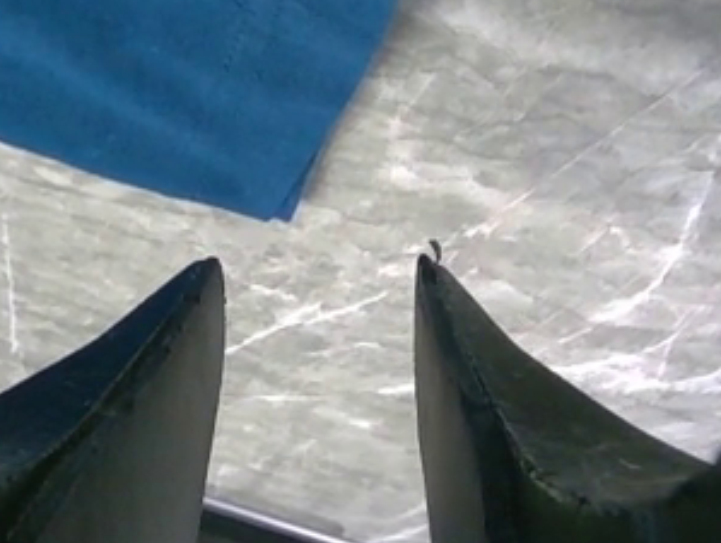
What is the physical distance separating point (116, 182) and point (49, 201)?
0.085ft

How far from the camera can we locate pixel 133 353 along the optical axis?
104 mm

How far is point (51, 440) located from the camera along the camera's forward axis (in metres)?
0.081

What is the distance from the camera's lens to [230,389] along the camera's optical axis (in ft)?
1.080

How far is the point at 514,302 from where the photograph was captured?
255 mm

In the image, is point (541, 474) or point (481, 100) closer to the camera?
point (541, 474)

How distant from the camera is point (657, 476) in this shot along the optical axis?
0.234 feet

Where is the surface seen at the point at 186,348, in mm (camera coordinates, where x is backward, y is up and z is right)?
(-118, -9, -21)

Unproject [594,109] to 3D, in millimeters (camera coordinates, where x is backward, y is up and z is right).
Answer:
(-191, 33, 48)

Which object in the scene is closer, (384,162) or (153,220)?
(384,162)

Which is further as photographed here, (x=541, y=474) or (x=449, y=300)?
(x=449, y=300)

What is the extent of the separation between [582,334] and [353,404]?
90 mm

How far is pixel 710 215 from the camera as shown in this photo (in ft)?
0.696

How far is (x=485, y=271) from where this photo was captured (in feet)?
0.805

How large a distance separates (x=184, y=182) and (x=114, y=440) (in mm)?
146

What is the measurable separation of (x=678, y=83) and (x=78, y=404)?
0.136 metres

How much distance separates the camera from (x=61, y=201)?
0.838ft

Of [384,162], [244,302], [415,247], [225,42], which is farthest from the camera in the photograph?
[244,302]

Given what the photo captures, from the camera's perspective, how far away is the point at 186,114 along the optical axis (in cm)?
20.8

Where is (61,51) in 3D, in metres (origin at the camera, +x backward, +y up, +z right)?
(-0.200, 0.047, -0.065)

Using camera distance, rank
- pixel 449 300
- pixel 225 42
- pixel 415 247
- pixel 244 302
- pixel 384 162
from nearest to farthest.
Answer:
pixel 449 300
pixel 225 42
pixel 384 162
pixel 415 247
pixel 244 302

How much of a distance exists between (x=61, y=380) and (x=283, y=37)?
104mm

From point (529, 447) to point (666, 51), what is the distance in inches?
4.71
